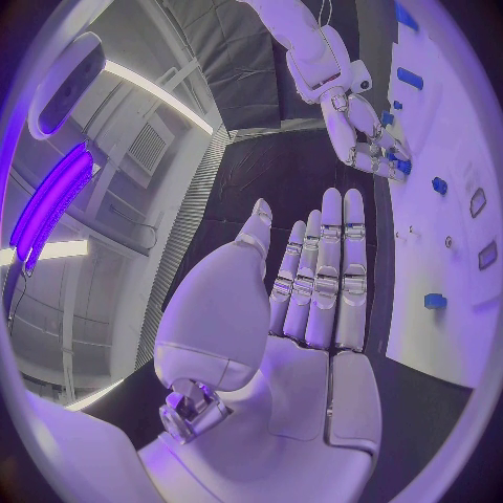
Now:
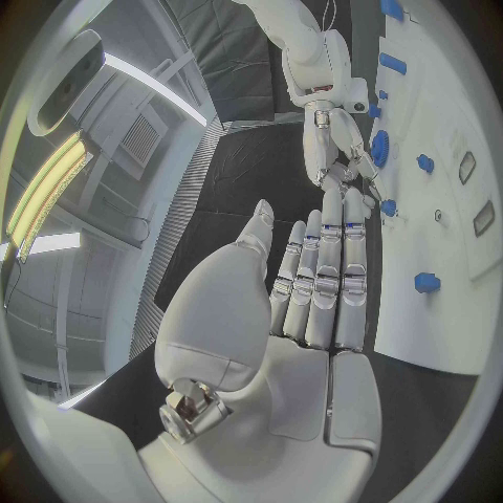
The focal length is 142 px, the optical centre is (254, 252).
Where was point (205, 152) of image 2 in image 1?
[212, 160]
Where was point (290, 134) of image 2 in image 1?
[297, 142]
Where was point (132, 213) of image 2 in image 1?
[139, 220]
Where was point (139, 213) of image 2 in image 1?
[147, 220]
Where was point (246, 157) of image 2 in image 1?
[253, 166]
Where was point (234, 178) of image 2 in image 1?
[241, 187]
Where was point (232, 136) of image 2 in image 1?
[238, 145]
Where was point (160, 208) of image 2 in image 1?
[168, 216]
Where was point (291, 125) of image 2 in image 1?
[298, 132]
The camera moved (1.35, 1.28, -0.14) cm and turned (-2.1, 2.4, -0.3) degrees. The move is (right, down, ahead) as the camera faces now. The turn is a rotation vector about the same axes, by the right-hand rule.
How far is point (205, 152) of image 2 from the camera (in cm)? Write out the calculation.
Same point in image 1: (212, 160)
Lens distortion: too large to triangulate
Depth: about 131.4 cm
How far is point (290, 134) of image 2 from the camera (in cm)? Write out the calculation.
Same point in image 1: (297, 142)
Lens distortion: too large to triangulate
Depth: about 88.7 cm
